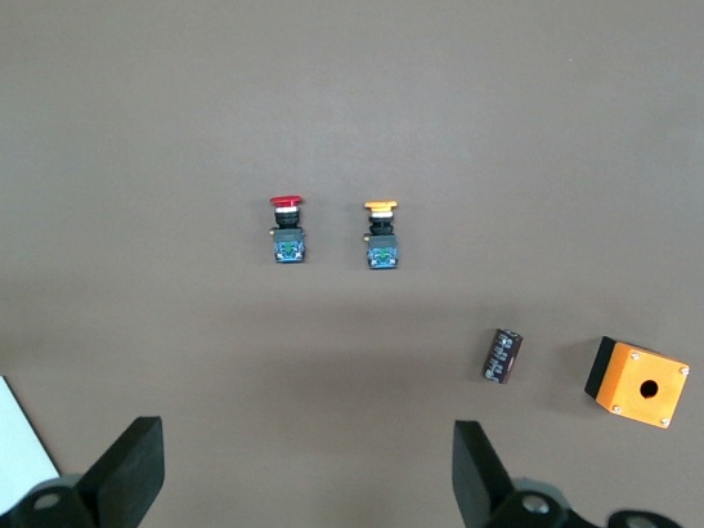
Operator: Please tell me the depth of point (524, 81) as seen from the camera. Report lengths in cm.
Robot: It's about 59.5 cm away.
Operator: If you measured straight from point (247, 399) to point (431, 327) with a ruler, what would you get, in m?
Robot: 0.253 m or so.
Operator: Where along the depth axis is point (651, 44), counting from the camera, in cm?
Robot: Estimated at 59.0 cm.
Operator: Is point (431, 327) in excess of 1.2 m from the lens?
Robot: no
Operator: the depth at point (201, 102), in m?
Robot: Around 0.600 m.
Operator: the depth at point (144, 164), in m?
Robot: I'd say 0.609 m.
